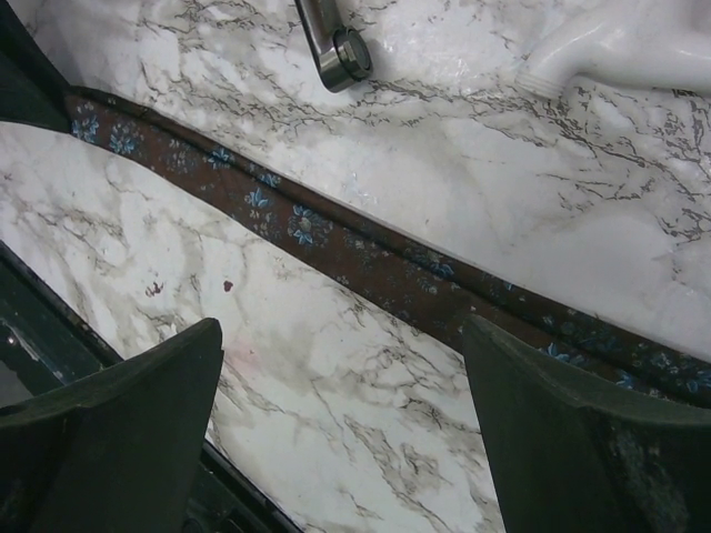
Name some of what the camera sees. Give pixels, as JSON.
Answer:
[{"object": "tie", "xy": [322, 239]}]

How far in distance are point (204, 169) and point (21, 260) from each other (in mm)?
312

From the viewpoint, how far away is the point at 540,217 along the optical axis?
7.97 inches

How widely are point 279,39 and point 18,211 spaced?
349 millimetres

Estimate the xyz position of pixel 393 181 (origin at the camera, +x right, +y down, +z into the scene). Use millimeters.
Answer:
(19, -46, 233)

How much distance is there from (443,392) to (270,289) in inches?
5.05

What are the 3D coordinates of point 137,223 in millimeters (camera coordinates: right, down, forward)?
(-175, -36, 342)

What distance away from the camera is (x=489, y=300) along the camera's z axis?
0.706 ft

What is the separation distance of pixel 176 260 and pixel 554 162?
0.266 m

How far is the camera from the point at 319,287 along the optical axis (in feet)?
0.889

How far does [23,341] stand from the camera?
1.548 feet

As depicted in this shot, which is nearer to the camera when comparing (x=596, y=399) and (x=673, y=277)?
(x=596, y=399)

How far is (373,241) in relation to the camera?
23.6cm

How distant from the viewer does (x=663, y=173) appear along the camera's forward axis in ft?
0.579

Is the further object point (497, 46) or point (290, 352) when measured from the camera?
point (290, 352)

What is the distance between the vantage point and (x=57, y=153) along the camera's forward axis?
374 millimetres

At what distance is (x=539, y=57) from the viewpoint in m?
0.173

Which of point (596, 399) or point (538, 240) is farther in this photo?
point (538, 240)
